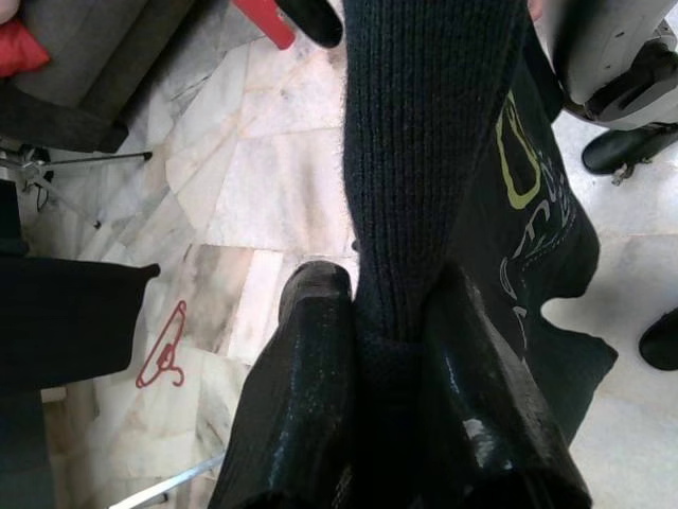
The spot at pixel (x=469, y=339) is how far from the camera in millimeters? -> 61 mm
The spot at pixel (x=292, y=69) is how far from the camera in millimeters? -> 1131 mm
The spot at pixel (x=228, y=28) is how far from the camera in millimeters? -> 1315 mm
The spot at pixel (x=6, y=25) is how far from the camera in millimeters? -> 1153 mm
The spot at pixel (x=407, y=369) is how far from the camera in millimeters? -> 68 mm
